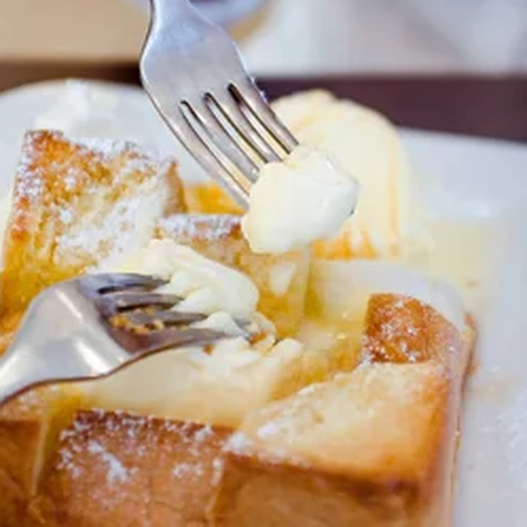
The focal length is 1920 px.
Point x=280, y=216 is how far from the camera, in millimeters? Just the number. 459
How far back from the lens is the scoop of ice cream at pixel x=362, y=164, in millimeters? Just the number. 529
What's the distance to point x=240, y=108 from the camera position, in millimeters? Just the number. 496
